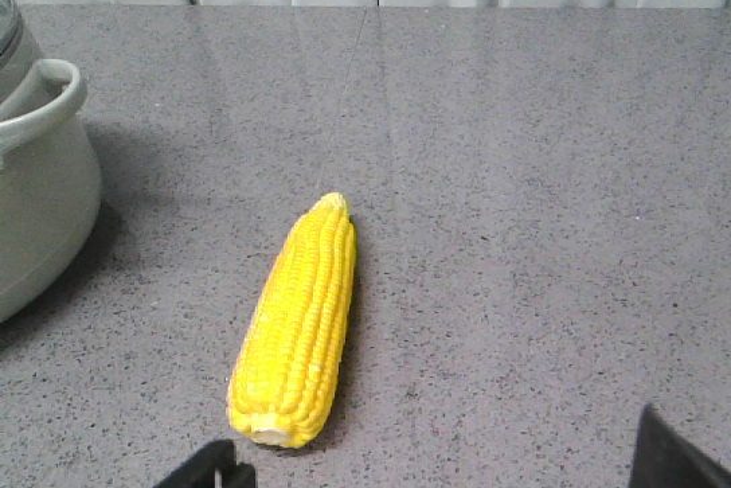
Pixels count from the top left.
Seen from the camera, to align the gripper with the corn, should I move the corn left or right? right
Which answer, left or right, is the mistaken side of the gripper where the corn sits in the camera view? right
